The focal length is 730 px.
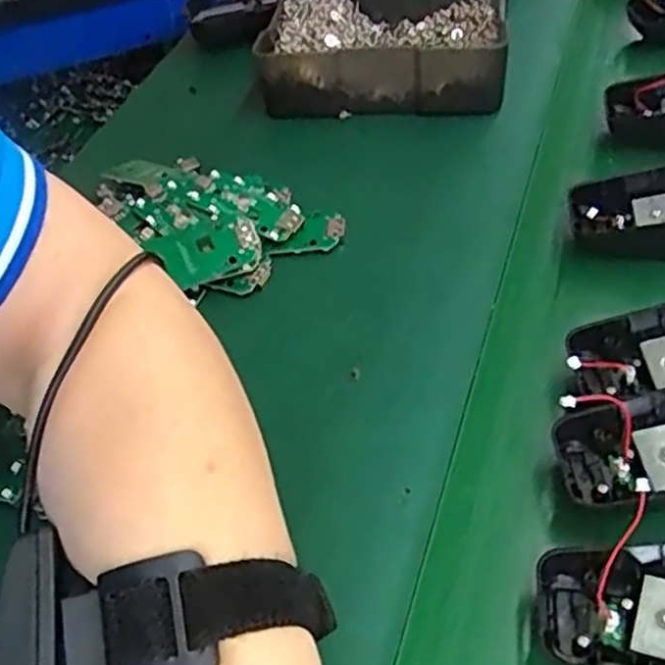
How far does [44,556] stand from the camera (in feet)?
0.753

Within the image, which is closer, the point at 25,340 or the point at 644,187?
the point at 25,340

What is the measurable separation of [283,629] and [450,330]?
19.3 cm

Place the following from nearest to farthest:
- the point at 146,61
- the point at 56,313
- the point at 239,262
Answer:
the point at 56,313, the point at 239,262, the point at 146,61

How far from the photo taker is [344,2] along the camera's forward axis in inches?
20.83

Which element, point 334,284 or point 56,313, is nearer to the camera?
point 56,313

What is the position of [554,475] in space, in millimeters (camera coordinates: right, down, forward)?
(95, 61, 311)

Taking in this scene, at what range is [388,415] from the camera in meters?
0.329

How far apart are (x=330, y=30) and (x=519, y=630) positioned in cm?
40.6

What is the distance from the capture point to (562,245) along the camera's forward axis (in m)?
0.399

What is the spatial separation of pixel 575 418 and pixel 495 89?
24.5 cm

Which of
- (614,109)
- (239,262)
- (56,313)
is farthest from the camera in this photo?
(614,109)

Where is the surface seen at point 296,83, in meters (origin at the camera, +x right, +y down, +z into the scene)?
(-0.023, -0.159, 0.475)

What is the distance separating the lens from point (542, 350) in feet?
1.152

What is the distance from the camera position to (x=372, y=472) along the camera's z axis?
312 millimetres

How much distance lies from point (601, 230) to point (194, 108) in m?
0.537

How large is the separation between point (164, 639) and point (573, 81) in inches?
17.38

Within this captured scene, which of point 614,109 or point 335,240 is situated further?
point 614,109

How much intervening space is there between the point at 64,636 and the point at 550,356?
0.240 meters

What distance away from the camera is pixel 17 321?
0.244 m

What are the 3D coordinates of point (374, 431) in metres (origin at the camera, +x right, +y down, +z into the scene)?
(0.019, 0.044, 0.326)

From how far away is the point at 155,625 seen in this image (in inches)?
7.67

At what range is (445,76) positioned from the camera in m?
0.462
